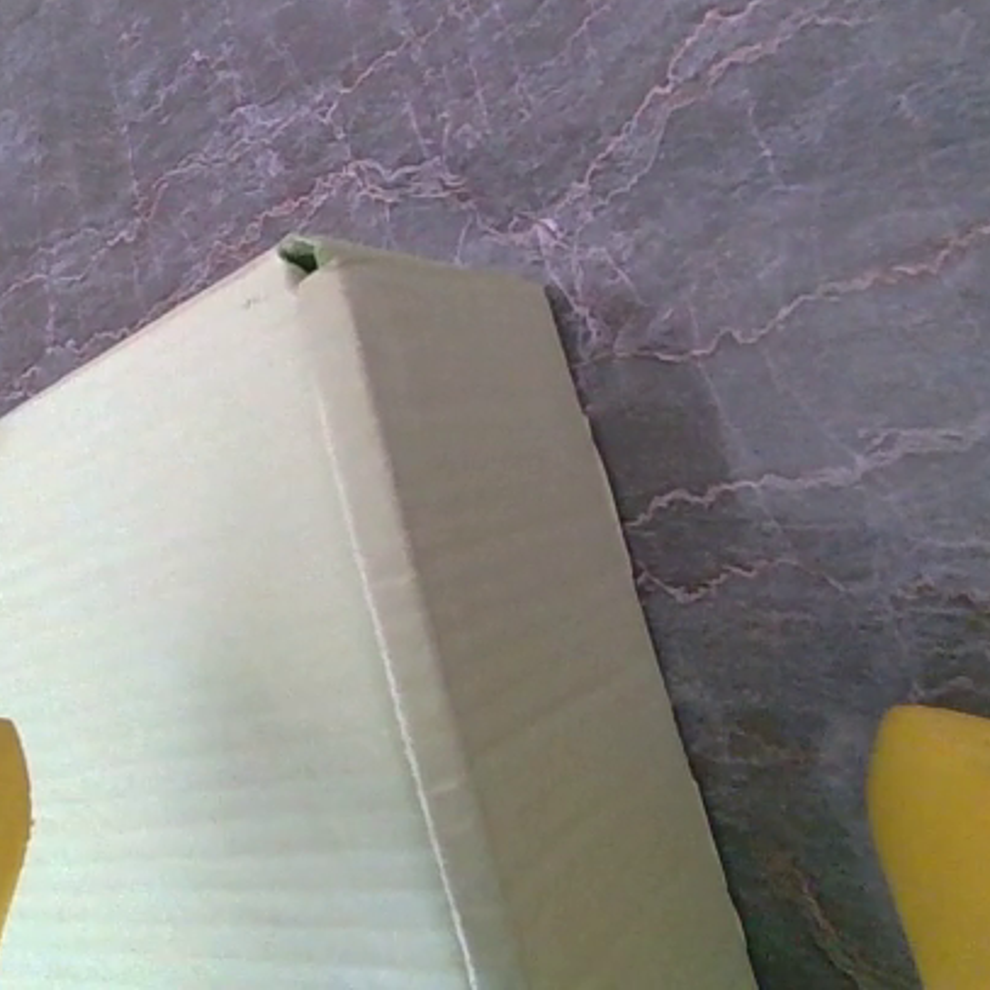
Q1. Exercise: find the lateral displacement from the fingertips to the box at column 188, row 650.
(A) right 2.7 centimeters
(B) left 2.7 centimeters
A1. (B)

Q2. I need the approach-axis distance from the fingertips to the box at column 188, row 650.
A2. 1.1 centimeters.

